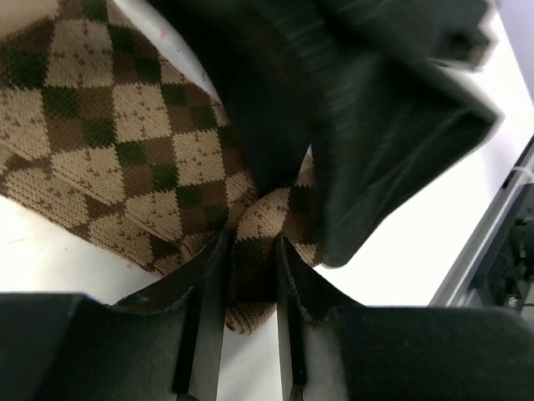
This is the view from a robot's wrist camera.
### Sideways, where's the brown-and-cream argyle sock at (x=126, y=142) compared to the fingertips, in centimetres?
left 5.7 cm

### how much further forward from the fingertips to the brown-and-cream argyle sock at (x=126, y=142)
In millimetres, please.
31 mm

